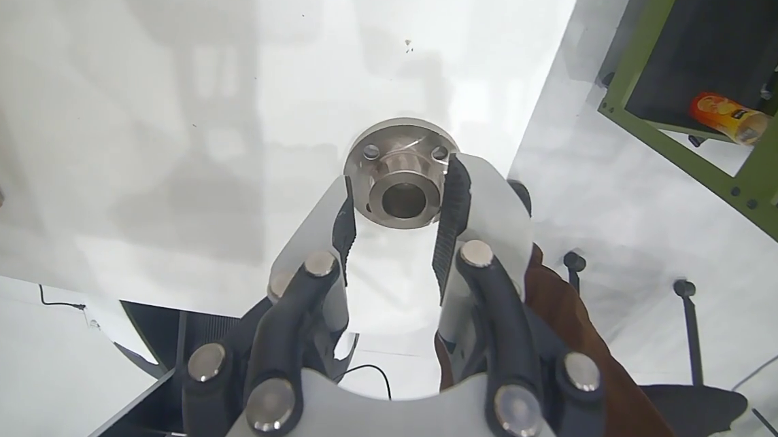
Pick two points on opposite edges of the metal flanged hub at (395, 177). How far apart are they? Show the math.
Physical span ~ 4.7 cm
Endpoints: (381, 225), (413, 118)
Span in pixels = sqrt((413 - 381)**2 + (225 - 118)**2) = 112 px
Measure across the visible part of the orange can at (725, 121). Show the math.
Physical span ~ 6.4 cm
Endpoints: (721, 133), (735, 101)
Span in pixels = sqrt((735 - 721)**2 + (133 - 101)**2) = 35 px
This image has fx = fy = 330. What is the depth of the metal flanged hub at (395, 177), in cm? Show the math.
Depth = focal length * physical span / span in pixels = 330 * 4.7 / 112 = 13.8 cm
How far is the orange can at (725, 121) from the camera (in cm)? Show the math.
Depth = focal length * physical span / span in pixels = 330 * 6.4 / 35 = 60.3 cm
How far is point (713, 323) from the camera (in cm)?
118.1
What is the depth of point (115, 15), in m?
0.120
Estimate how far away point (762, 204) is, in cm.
35.0
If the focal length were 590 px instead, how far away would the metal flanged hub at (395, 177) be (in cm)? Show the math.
Depth = focal length * physical span / span in pixels = 590 * 4.7 / 112 = 24.8 cm
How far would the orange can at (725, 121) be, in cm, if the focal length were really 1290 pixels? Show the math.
Depth = focal length * physical span / span in pixels = 1290 * 6.4 / 35 = 235.9 cm
